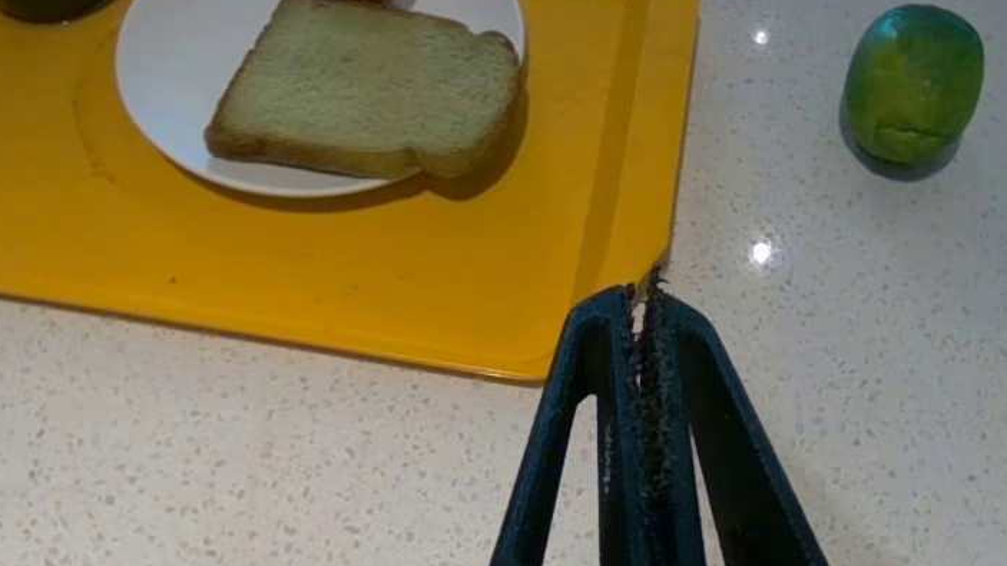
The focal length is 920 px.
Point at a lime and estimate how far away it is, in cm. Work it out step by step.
Pixel: (920, 58)
Edges: (889, 161), (936, 8)
Span in pixels = √((936 - 889)² + (161 - 8)²) = 160 px
Real span ≈ 7.3 cm
Distance from the camera = focal length · real span / span in pixels = 920 · 7.3 / 160 = 42.0 cm
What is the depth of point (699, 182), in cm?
45.2
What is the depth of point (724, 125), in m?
0.47
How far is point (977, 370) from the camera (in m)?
0.41
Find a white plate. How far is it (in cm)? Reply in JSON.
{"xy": [201, 10], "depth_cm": 47.6}
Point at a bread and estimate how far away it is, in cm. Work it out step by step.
Pixel: (373, 93)
Edges: (238, 71), (515, 107)
Span in pixels = √((515 - 238)² + (107 - 71)²) = 279 px
Real span ≈ 13.7 cm
Distance from the camera = focal length · real span / span in pixels = 920 · 13.7 / 279 = 45.2 cm
